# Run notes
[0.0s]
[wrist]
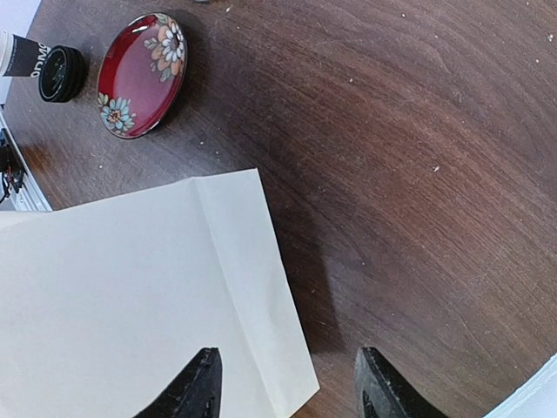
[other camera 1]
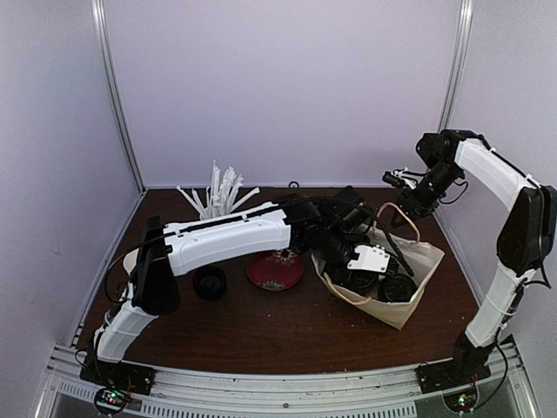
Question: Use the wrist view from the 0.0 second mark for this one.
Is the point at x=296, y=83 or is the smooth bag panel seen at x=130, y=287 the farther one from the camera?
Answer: The point at x=296, y=83.

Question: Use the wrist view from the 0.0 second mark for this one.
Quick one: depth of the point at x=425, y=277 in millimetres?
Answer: ~240 mm.

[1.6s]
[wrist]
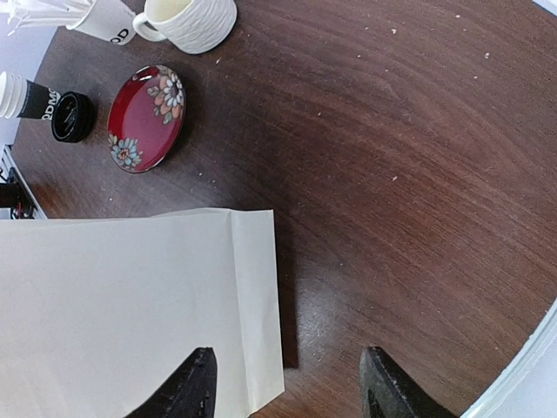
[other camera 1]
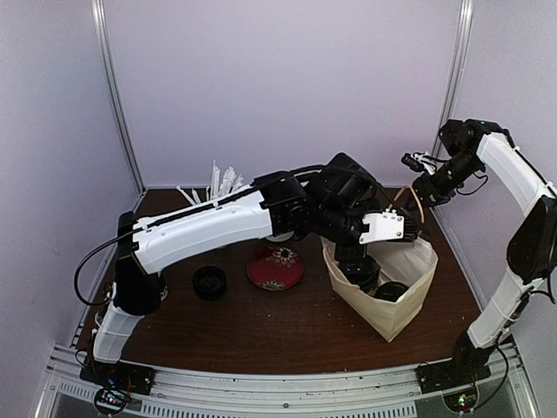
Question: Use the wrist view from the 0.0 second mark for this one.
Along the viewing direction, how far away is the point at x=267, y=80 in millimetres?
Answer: ~265 mm.

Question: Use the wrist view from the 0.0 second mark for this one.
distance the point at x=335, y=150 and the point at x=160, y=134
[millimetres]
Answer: ~200 mm.

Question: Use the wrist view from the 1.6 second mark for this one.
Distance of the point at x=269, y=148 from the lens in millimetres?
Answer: ~330 mm.

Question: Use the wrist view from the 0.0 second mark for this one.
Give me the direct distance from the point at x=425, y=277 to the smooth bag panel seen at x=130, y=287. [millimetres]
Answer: ~234 mm.

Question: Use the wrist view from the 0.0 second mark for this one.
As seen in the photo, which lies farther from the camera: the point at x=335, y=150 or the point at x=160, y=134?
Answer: The point at x=160, y=134.

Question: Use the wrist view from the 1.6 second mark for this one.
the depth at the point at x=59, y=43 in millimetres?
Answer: ~496 mm.

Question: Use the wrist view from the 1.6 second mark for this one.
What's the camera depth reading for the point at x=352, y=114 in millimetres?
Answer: ~301 mm.

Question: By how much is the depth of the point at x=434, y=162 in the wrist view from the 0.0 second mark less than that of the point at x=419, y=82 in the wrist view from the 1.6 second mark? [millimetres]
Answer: 50 mm.

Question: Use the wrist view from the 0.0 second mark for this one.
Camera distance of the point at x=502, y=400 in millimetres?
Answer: ~220 mm.

